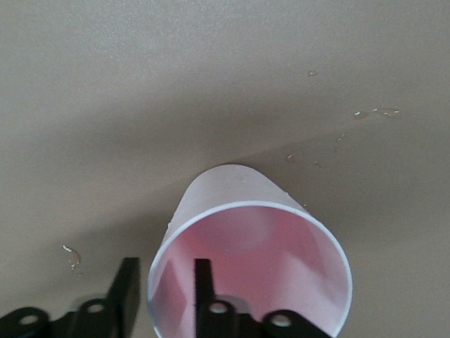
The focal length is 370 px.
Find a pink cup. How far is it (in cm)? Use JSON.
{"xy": [276, 259], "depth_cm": 19.3}
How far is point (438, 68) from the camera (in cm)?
19.5
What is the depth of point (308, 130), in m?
0.202
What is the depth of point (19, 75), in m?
0.196
